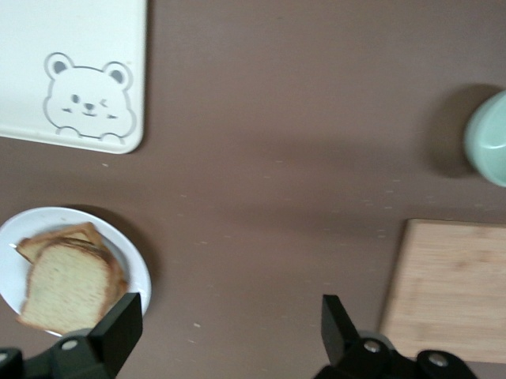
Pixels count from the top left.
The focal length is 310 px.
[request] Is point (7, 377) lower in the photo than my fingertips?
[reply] yes
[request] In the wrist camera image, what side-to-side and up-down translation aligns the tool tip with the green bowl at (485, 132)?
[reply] right: 295 millimeters / up: 107 millimeters
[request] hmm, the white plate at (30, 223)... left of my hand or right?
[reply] left
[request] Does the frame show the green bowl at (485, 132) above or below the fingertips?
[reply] above
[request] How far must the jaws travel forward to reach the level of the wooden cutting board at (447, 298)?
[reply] 274 millimeters
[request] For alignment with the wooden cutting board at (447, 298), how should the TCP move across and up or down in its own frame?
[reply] right: 301 millimeters / down: 134 millimeters
